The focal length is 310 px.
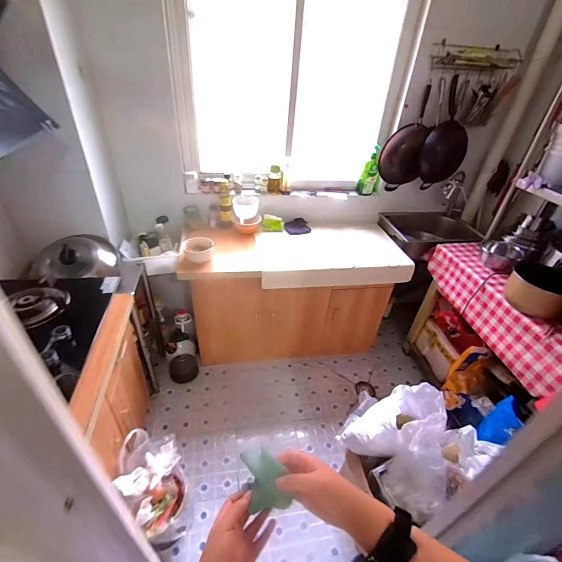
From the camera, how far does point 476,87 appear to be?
1.504 m

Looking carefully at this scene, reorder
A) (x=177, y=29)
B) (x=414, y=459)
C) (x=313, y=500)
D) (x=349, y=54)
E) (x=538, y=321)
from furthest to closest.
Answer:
(x=349, y=54), (x=177, y=29), (x=538, y=321), (x=414, y=459), (x=313, y=500)

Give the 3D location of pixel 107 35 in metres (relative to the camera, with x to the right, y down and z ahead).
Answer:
(-0.739, -1.047, 1.299)

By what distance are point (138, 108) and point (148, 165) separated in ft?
0.874

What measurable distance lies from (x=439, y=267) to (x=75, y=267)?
171.5 centimetres

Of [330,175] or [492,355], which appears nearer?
[492,355]

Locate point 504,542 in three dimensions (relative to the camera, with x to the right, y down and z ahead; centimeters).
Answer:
(75.3, 88.3, 103.0)

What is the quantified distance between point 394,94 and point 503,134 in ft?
2.028

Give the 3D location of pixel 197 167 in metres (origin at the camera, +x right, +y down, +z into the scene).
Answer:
(-0.443, -0.603, 1.617)

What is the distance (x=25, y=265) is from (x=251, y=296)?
96.1 cm

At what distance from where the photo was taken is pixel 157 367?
1.728 metres

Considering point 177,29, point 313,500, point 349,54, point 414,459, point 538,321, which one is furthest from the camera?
point 349,54

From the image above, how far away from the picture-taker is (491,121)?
1583 millimetres

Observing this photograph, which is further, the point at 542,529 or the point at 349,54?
the point at 349,54

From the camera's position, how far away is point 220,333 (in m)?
1.696

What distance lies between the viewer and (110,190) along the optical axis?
1544mm

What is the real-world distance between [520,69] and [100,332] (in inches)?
81.68

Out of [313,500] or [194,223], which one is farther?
[194,223]

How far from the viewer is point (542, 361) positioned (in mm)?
1083

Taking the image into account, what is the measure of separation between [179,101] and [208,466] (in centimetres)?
172.6

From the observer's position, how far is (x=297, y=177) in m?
1.745

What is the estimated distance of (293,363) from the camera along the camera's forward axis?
190.0 cm

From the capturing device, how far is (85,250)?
1259mm
